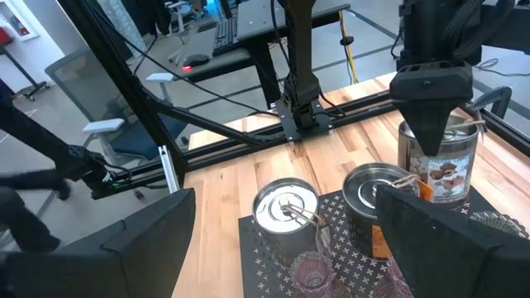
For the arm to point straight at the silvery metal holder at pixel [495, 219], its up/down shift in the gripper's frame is 0.080 metres down.
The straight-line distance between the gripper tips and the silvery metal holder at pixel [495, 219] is 0.227 metres.
